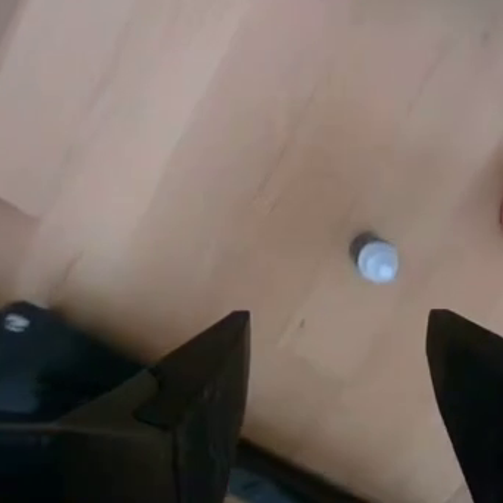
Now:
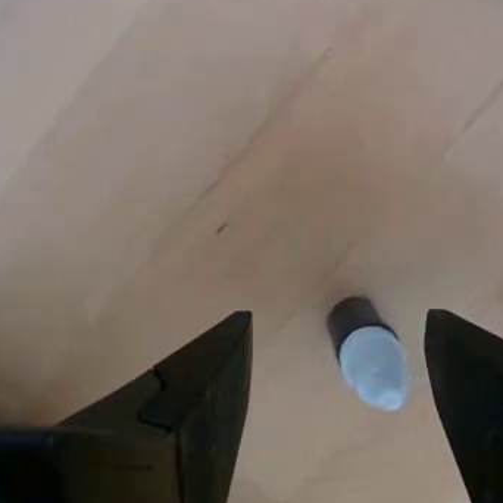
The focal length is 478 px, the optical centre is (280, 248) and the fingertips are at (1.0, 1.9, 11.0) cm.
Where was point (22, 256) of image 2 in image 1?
[160, 248]
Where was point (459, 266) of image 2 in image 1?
[426, 196]
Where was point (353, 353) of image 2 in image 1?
[364, 258]
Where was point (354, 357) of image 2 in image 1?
[365, 260]
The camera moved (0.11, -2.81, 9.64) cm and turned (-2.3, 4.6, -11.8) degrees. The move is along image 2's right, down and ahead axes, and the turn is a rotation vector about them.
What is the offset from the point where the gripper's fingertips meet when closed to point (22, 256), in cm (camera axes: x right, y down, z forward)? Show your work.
Match in image 1: (160, 248)
Lens distortion: small
Corrected for the turn = (160, 248) rotated by (2.3, -4.6, 11.8) degrees = (123, 200)
Parallax in x = 123 − 22 = 101 px
Pixels from centre = 123 − 280 = -157 px
Depth = (focal length × move right − pixels from centre × move ahead) / parallax = (478 × 0.11 − (-157) × 9.64) / 101 = (52.58 − (-1513.48)) / 101 = 1566.06 / 101 = 15.5 cm
Right of the camera = (x − centre x) × depth / focal length = (22 − 280) × 15.5 / 478 = -8.4 cm
Down from the camera = (y − centre y) × depth / focal length = (256 − 248) × 15.5 / 478 = 0.3 cm
From the fingertips = (right, down, depth) − fingertips = (-8.4, 0.3, 15.5) − (1.0, 1.9, 11.0) = (-9.4, -1.6, 4.5) cm
Between the fingers? no
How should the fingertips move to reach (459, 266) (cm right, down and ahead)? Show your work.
Match in image 1: (426, 196)
Lens distortion: small
Corrected for the turn = (426, 196) rotated by (2.3, -4.6, 11.8) degrees = (395, 205)
Parallax in x = 395 − 459 = -64 px
Pixels from centre = 395 − 280 = 115 px
Depth = (focal length × move right − pixels from centre × move ahead) / parallax = (478 × 0.11 − 115 × 9.64) / (-64) = (52.58 − 1108.6) / (-64) = -1056.02 / (-64) = 16.5 cm
Right of the camera = (x − centre x) × depth / focal length = (459 − 280) × 16.5 / 478 = 6.2 cm
Down from the camera = (y − centre y) × depth / focal length = (266 − 248) × 16.5 / 478 = 0.6 cm
From the fingertips = (right, down, depth) − fingertips = (6.2, 0.6, 16.5) − (1.0, 1.9, 11.0) = (5.2, -1.3, 5.5) cm
Between the fingers? no
